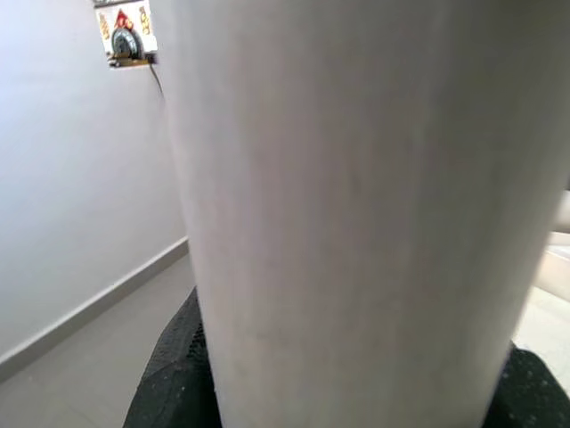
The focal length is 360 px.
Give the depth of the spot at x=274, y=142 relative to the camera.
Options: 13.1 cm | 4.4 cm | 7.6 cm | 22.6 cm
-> 4.4 cm
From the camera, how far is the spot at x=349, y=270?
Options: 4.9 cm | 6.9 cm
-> 4.9 cm
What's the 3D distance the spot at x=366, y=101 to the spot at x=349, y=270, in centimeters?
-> 2.2 cm.
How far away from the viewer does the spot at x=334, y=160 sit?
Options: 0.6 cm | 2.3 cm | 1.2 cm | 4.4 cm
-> 4.4 cm
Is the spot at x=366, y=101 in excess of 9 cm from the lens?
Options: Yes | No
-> No
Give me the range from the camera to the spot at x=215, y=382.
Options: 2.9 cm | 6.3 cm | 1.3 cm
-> 6.3 cm
